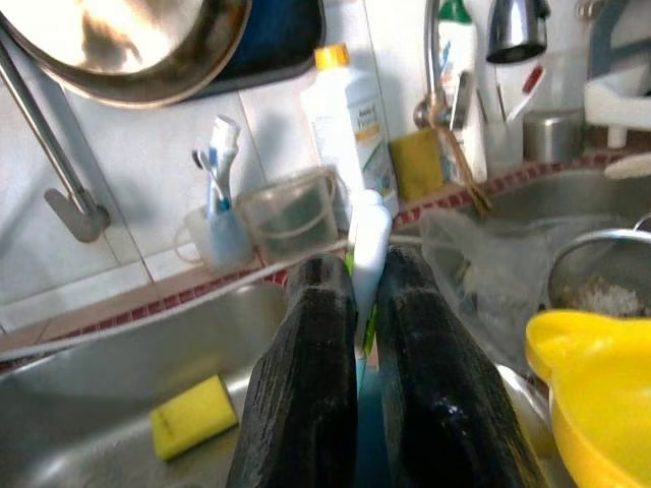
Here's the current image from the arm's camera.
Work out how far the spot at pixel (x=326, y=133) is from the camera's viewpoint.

About 494 mm

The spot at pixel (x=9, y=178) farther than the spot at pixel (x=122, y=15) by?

About 68 mm

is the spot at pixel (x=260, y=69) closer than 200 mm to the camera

No

